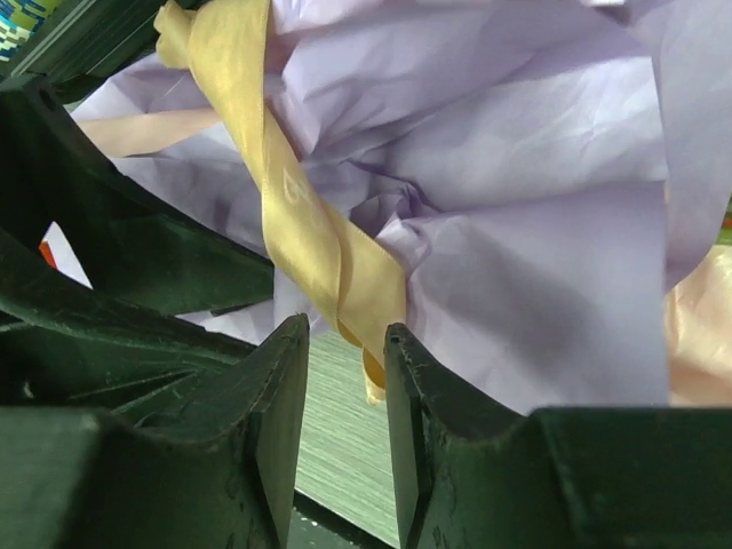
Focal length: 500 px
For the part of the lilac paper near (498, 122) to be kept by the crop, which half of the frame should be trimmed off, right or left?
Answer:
left
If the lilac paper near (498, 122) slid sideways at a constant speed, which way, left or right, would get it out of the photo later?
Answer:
left
